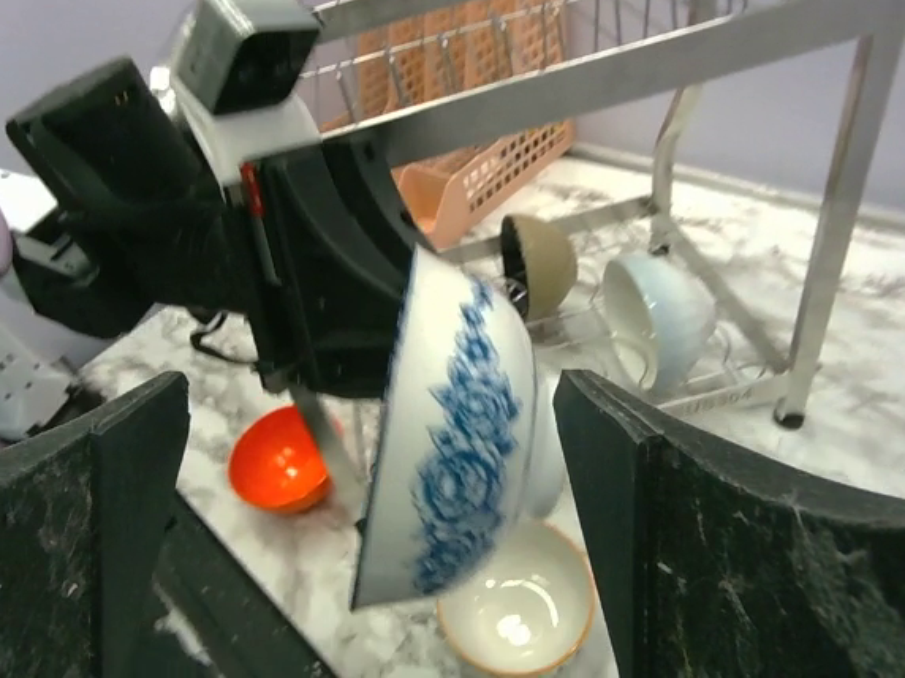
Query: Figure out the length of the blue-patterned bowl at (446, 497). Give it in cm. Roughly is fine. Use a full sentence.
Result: Tip to tip, the blue-patterned bowl at (446, 497) measures about 9 cm.
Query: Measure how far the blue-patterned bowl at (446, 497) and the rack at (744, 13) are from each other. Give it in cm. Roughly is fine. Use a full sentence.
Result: The blue-patterned bowl at (446, 497) and the rack at (744, 13) sit about 29 cm from each other.
